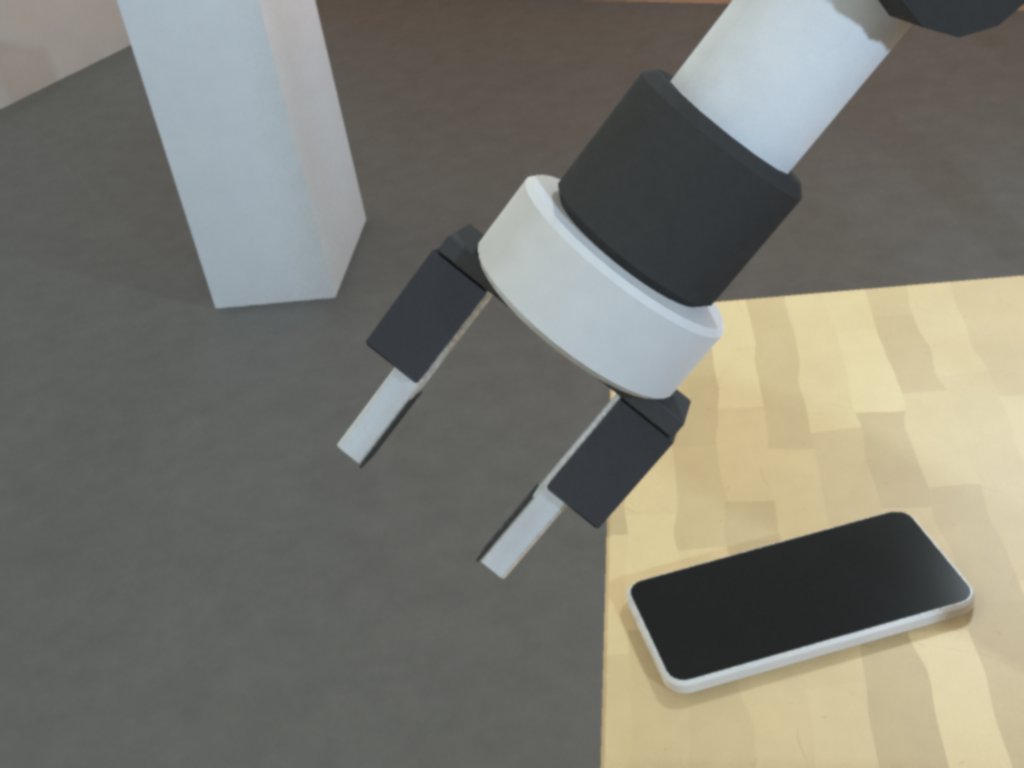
Taking depth into account, what's the distance between the point at <224, 687> and the point at <744, 599>? A rough figure will do. Reply in plain English. Answer: 119 centimetres or so.
How far does the phone seen at <795, 600> lie from the point of view of this shot? A rough figure will do. Reply in plain English. Answer: 61 centimetres.
The phone seen at <795, 600> from the point at <614, 207>, distance? A rough figure will do. Reply in plain English. Answer: ~34 centimetres
The point at <224, 687> vs the point at <1005, 623>: is the first one nearer the camera? Reply YES or NO. Answer: NO
